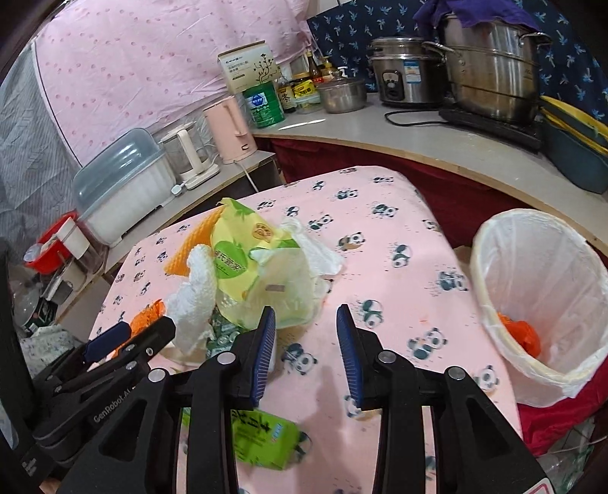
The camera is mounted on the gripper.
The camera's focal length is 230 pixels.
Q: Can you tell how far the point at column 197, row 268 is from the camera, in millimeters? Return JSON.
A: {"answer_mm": 204}
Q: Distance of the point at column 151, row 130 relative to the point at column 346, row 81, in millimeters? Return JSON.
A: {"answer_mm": 774}
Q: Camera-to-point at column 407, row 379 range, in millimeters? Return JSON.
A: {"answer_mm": 65}
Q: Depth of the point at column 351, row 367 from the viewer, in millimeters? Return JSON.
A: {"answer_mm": 82}
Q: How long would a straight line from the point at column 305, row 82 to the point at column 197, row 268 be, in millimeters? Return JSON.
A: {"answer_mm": 1044}
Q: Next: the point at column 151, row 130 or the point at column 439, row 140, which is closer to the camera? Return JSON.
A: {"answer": "point at column 439, row 140"}
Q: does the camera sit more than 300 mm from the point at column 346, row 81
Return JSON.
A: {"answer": true}
